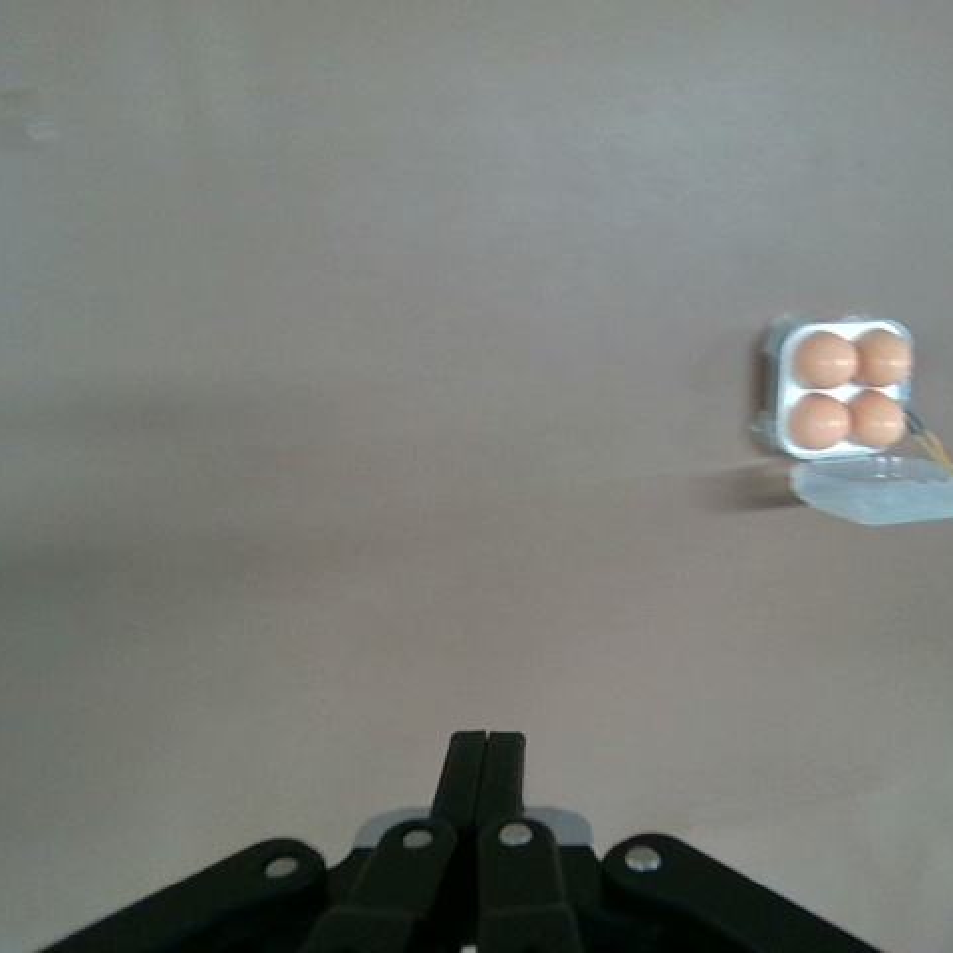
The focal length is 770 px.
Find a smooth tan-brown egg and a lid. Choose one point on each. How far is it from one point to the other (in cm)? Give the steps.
Smooth tan-brown egg: at (884, 358), depth ≈ 55.0 cm
Lid: at (872, 491), depth ≈ 51.0 cm
Difference in the image plane ≈ 9.9 cm
Depth difference = 55.0 − 51.0 = 4.0 cm
Distance = √(difference in the image plane² + depth difference²) = √(9.9² + 4.0²) = 10.7 cm
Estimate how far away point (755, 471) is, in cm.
60.5
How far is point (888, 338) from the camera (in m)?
0.554
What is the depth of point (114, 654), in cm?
53.4
